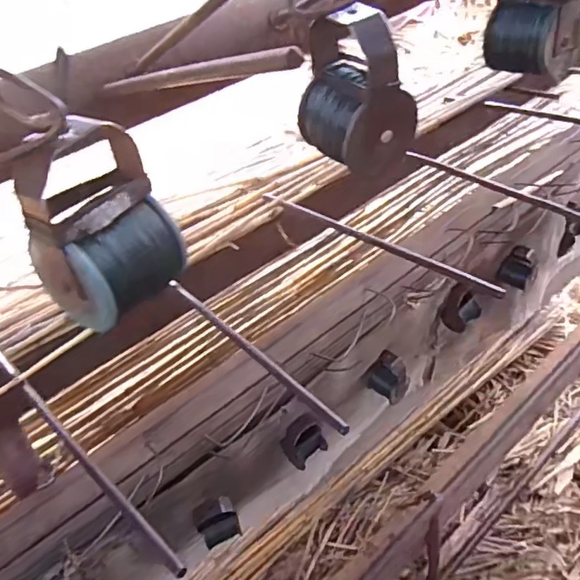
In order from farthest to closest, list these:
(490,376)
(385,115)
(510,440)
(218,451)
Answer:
(490,376), (510,440), (218,451), (385,115)

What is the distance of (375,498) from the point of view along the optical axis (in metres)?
1.159

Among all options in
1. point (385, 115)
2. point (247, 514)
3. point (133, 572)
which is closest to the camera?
point (385, 115)

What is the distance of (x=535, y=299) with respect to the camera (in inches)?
39.07

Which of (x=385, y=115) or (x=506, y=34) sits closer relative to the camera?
(x=385, y=115)

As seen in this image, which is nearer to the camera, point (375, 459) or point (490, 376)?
point (375, 459)

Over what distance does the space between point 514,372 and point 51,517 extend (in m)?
1.290

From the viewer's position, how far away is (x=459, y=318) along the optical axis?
0.799 m

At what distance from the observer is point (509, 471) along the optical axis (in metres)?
1.202

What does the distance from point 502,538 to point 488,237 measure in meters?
0.700

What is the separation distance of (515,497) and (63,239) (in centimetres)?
123.0

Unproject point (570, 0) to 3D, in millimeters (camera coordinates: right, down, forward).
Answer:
(163, -169, 313)

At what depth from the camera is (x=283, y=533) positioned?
3.596 ft

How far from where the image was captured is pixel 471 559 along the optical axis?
1.111m

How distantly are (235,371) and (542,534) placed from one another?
2.813ft

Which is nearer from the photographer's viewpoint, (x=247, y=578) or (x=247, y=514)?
(x=247, y=514)

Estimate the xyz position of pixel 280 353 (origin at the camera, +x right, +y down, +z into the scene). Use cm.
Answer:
(-1.1, 7.2, 61.1)

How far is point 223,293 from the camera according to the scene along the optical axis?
61.5 cm

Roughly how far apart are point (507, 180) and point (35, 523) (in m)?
0.710

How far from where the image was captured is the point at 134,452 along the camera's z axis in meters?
0.519

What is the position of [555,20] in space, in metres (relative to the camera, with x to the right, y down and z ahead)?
(0.157, -0.160, 0.318)

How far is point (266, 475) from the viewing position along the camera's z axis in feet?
2.418

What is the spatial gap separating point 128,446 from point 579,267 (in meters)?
0.993
